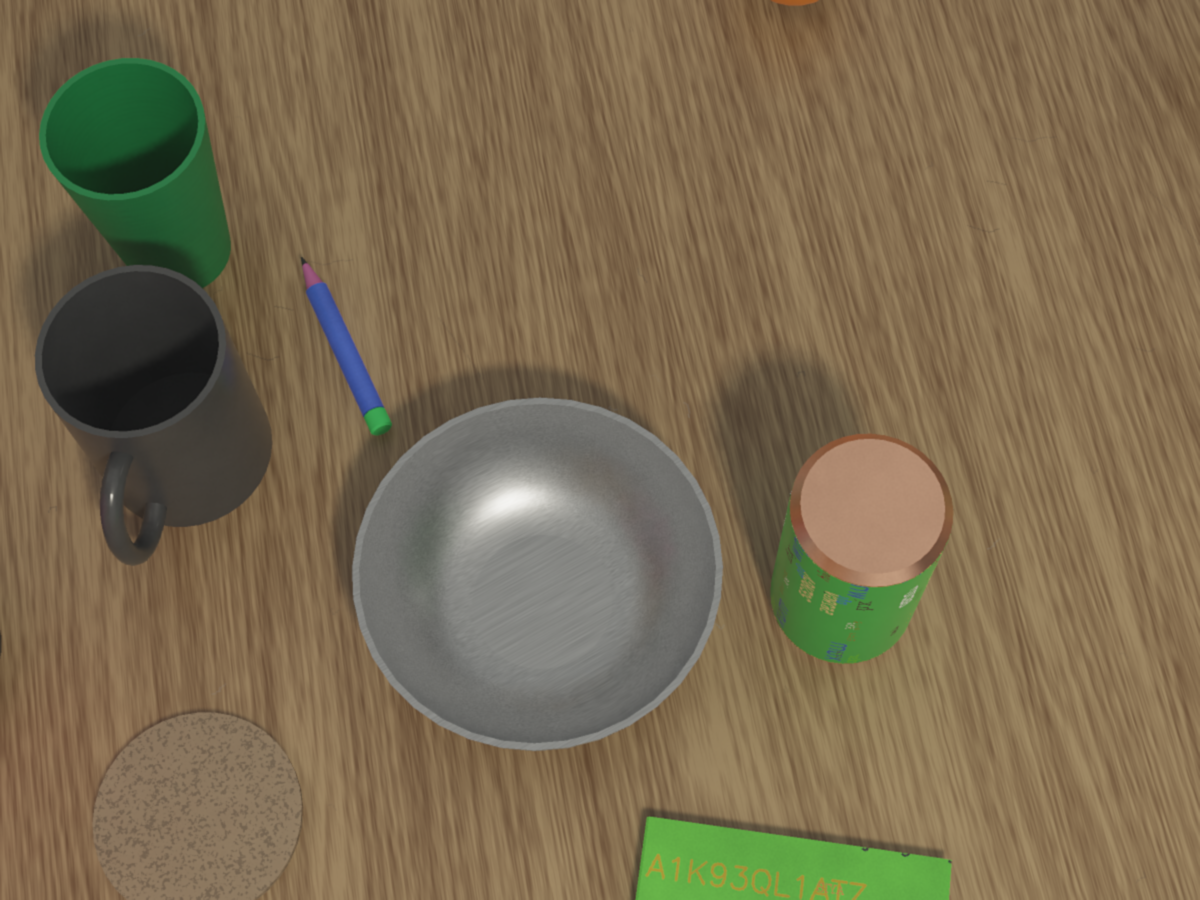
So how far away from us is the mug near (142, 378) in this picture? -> It's roughly 89.0 cm from the lens.
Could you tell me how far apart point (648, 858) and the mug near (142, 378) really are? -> That's roughly 33.3 cm.
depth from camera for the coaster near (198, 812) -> Depth: 81.8 cm.
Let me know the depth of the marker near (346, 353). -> It's roughly 89.5 cm from the lens.
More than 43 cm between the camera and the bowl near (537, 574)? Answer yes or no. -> Yes
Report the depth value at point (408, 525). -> Roughly 84.5 cm.
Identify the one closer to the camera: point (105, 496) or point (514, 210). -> Point (105, 496) is closest.
